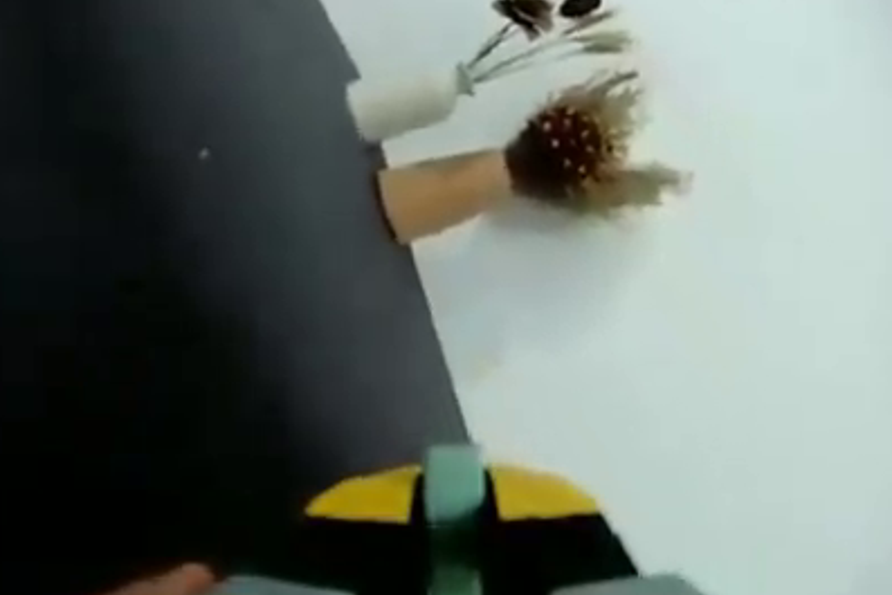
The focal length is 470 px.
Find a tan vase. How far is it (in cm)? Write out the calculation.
Position in the image: (437, 194)
Edge pixels: (437, 159), (455, 224)
Size in pixels = √((455 − 437)² + (224 − 159)²) = 67 px
Real size ≈ 7.2 cm
Depth = focal length × real size ÷ size in pixels = 470 × 7.2 ÷ 67 = 50.5 cm
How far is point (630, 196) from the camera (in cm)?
54.8
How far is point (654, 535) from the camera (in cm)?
54.7
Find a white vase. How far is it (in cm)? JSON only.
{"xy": [385, 104], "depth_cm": 48.4}
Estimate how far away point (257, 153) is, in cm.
19.5
